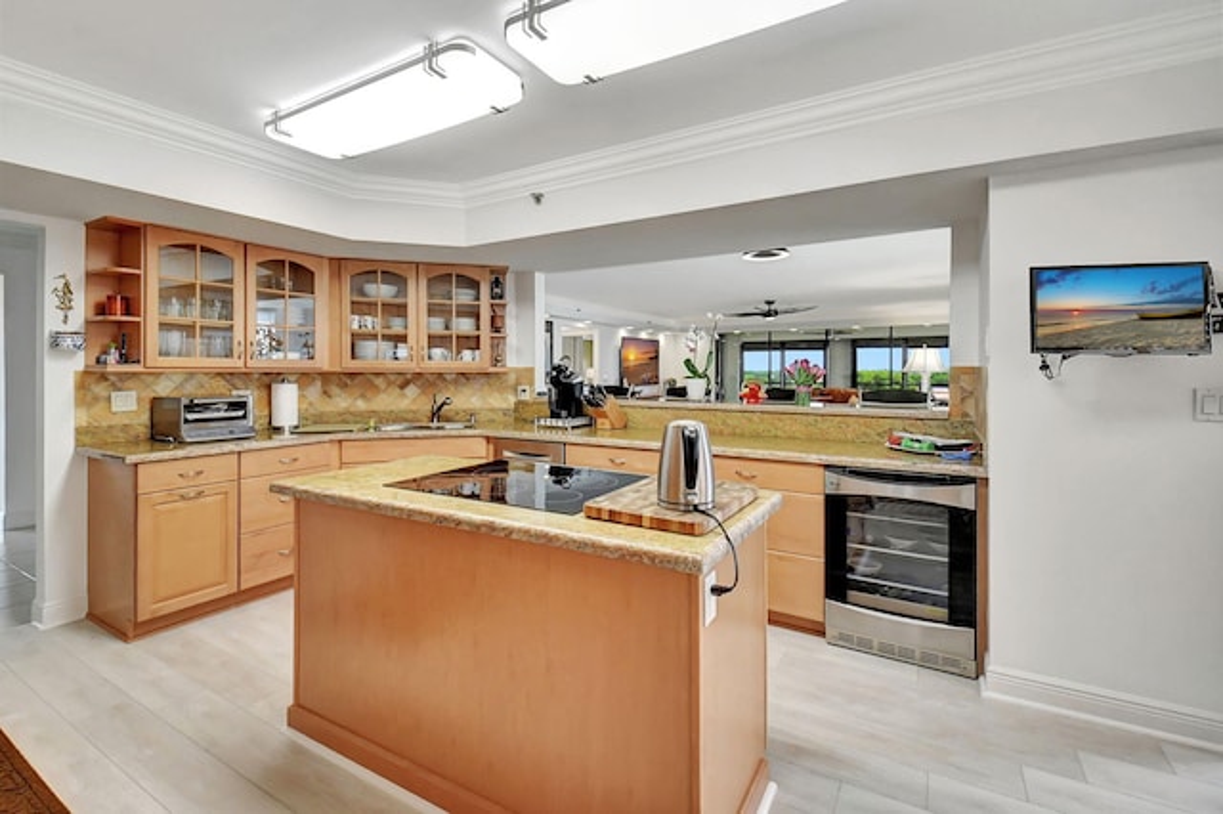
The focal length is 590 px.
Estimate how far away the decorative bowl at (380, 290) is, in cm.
407.8
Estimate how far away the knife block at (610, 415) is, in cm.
410.9
